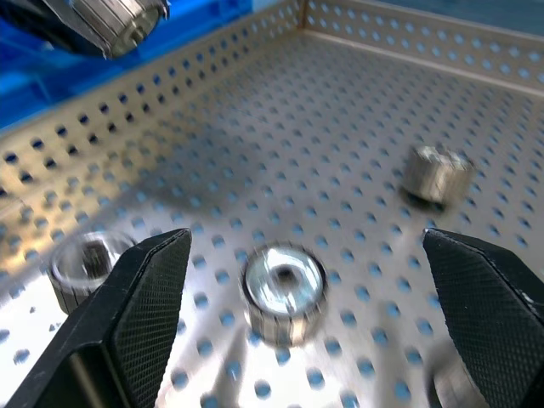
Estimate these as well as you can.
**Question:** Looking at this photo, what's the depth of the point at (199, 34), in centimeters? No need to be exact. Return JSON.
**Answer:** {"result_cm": 28}

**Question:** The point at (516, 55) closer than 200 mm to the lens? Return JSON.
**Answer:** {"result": false}

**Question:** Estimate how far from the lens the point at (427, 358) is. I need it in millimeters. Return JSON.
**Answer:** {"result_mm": 143}

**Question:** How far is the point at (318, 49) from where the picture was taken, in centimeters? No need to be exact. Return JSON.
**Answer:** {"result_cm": 35}

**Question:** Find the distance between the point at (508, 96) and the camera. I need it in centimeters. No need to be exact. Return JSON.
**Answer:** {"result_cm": 29}

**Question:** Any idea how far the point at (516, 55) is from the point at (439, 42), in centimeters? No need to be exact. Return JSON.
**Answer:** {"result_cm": 7}

